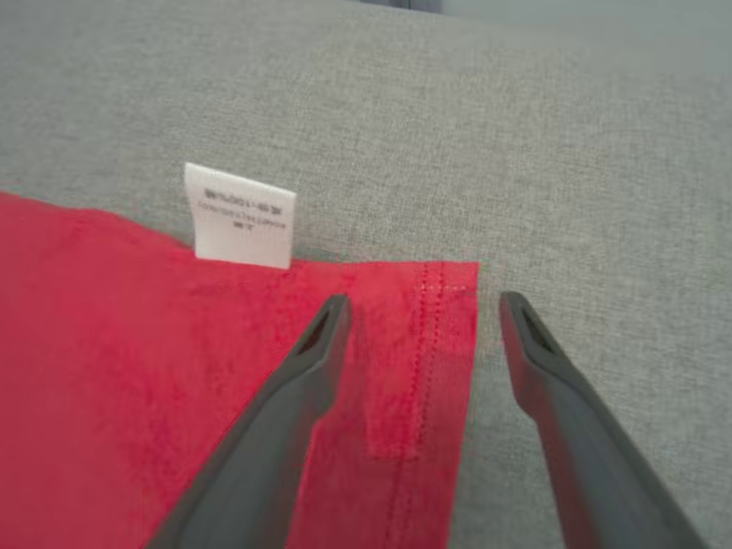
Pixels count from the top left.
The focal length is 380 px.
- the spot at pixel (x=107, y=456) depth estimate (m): 0.126
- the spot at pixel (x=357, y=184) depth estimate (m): 0.146
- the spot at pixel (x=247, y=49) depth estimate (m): 0.177
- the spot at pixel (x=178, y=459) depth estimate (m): 0.123
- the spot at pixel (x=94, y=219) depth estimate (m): 0.151
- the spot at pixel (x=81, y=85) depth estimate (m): 0.175
